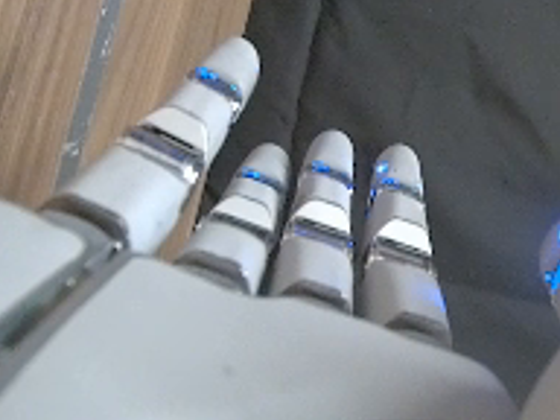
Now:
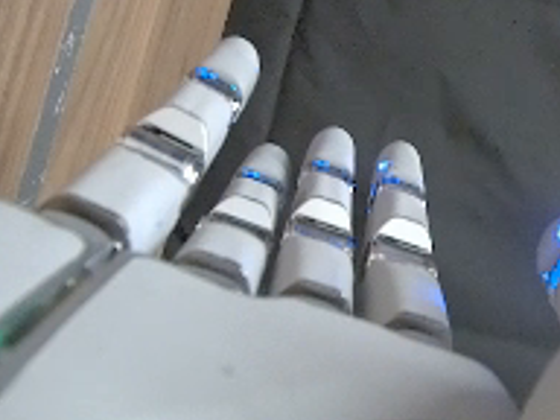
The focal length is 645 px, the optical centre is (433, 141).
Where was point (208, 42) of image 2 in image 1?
[238, 8]
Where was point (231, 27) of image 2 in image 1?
out of view
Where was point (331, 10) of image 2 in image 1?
out of view
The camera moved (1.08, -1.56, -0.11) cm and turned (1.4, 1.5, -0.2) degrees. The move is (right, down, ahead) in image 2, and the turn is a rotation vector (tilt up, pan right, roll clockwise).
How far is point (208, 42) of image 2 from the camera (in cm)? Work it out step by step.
In image 1: (238, 8)
Lens distortion: small, but non-square pixels can throw off triangulation
Estimated depth ≈ 47.8 cm
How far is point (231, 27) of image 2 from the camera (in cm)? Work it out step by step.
In image 1: out of view, so can't triangulate
Estimated depth ≈ 53.9 cm
